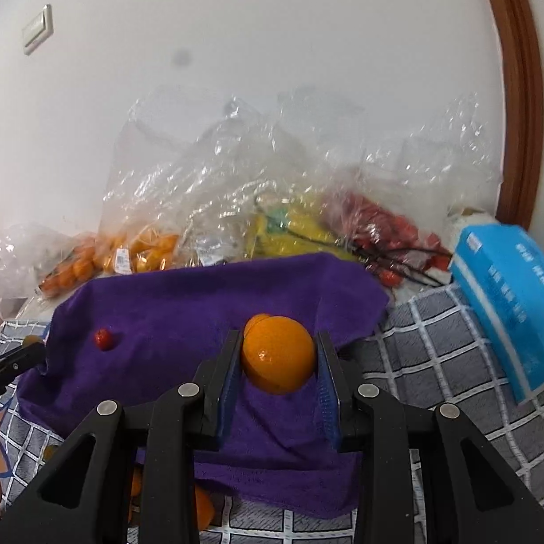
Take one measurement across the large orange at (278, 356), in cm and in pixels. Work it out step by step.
True size ≈ 3.3 cm
Endpoints: (274, 394), (283, 316)
Size in pixels = √((283 − 274)² + (394 − 316)²) = 79 px
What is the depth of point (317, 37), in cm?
26.0
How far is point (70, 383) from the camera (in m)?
0.222
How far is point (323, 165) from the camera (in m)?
0.289
